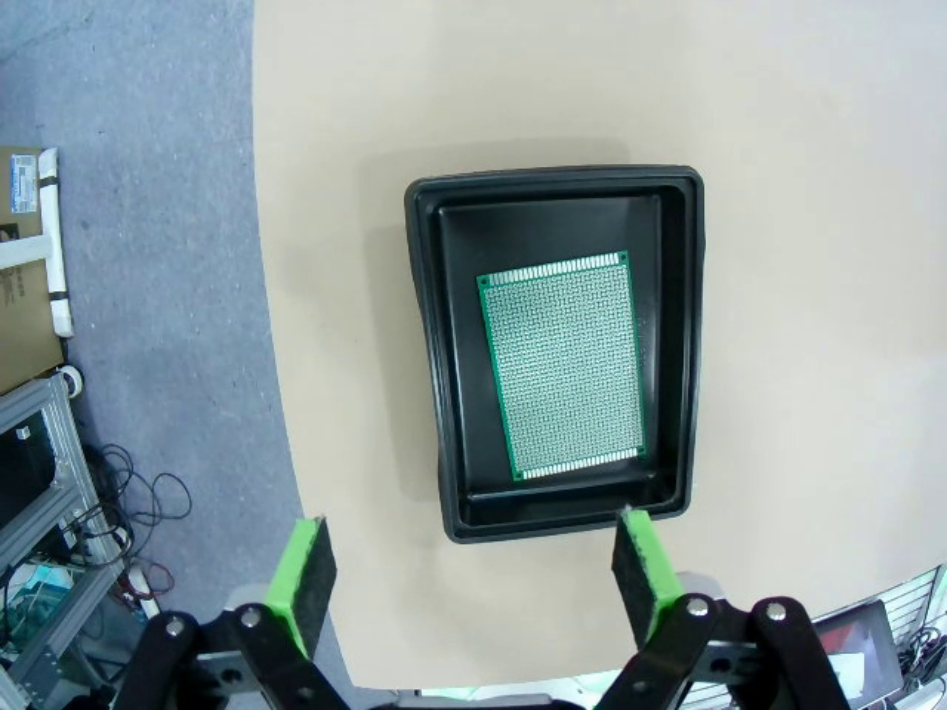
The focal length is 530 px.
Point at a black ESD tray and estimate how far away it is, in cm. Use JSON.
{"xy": [484, 222], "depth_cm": 25.7}
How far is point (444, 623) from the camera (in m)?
0.337
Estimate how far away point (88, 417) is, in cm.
120.4
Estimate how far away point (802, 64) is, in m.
0.238
